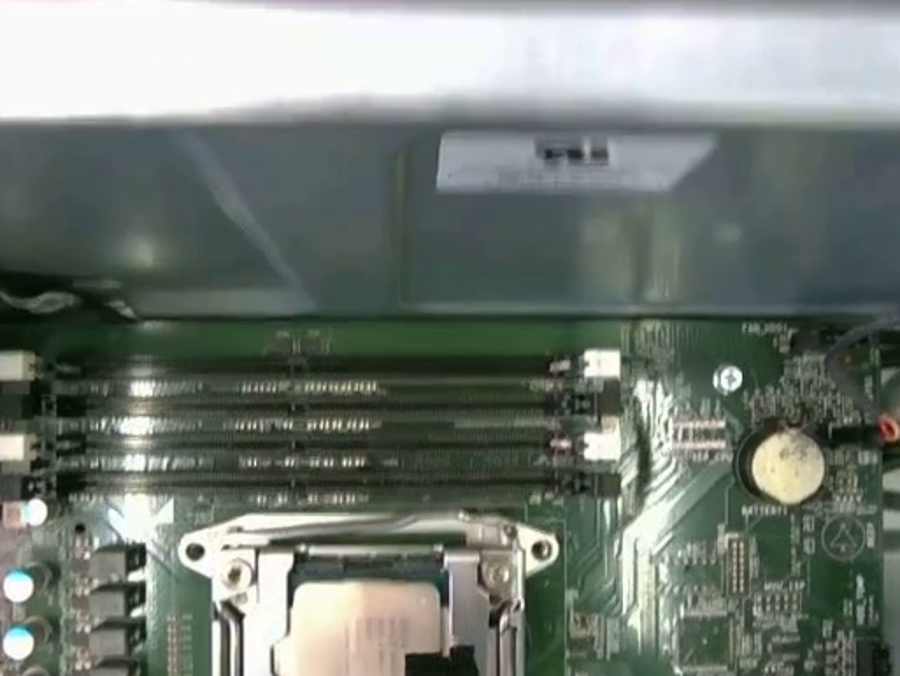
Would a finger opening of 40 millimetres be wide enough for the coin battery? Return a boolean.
True
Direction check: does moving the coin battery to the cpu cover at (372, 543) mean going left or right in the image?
Left.
